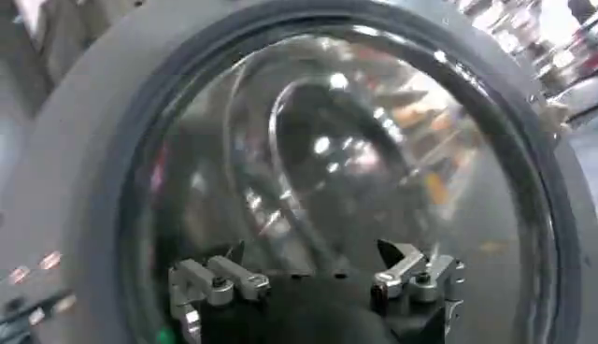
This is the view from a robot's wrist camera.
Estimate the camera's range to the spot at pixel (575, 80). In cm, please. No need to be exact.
about 321 cm
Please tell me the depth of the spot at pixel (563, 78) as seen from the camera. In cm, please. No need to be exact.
about 325 cm
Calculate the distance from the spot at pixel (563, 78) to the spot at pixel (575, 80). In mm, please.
about 96 mm
